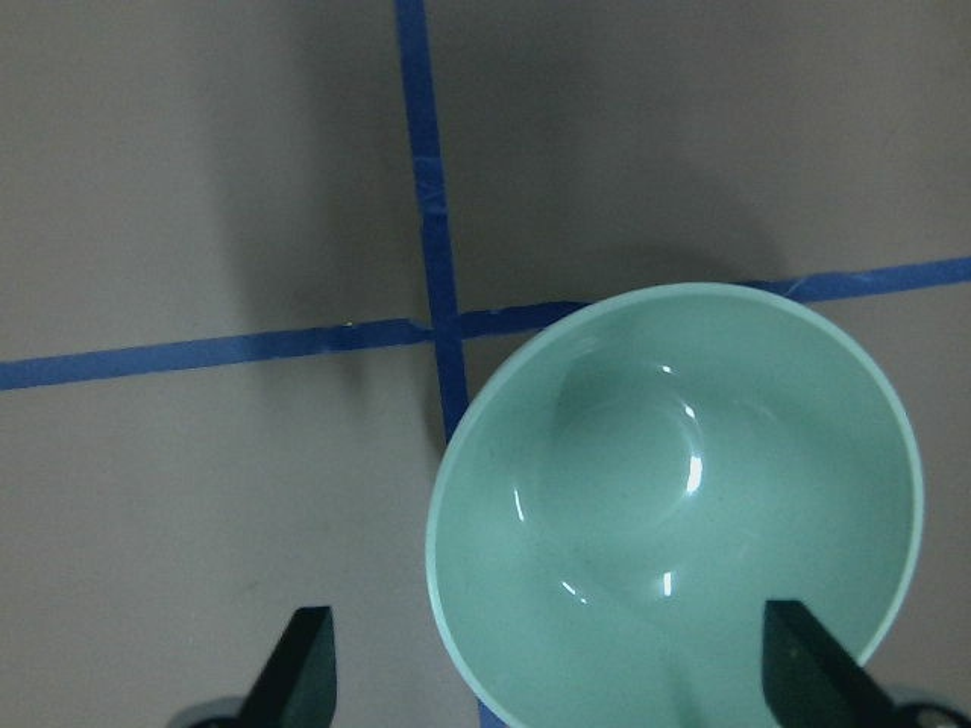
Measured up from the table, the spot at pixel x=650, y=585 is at 0.017 metres.
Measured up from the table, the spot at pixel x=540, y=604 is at 0.026 metres.
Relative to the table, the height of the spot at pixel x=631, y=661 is 0.040 metres.
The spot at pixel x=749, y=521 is 0.025 metres above the table.
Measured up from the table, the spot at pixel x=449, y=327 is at 0.000 metres.
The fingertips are 0.108 metres off the table.
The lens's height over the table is 0.251 metres.
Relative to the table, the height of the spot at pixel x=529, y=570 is 0.019 metres.
